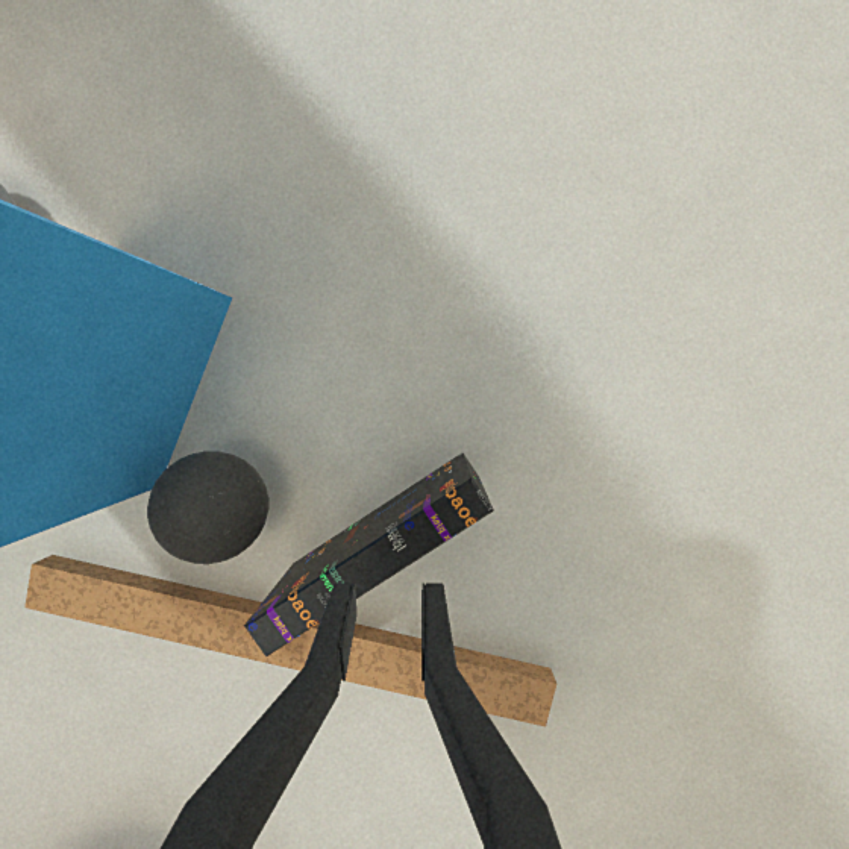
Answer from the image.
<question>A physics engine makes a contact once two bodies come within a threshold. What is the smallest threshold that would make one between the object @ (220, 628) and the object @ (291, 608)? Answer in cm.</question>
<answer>1.2 cm.</answer>
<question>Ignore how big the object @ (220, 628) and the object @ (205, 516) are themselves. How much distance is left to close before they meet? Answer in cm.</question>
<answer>2.4 cm.</answer>
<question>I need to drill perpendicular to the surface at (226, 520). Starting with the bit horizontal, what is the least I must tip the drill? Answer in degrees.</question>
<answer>51°.</answer>
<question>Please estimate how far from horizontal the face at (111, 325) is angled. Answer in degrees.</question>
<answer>90°.</answer>
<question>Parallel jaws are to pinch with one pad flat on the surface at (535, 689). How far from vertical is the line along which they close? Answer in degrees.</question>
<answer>0°.</answer>
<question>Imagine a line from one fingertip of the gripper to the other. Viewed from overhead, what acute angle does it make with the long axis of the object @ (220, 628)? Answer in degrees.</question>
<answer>13°.</answer>
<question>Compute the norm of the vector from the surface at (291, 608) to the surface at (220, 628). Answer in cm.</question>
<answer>7.0 cm.</answer>
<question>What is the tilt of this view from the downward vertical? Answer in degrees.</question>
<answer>5°.</answer>
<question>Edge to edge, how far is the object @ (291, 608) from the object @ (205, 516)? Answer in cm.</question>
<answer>1.8 cm.</answer>
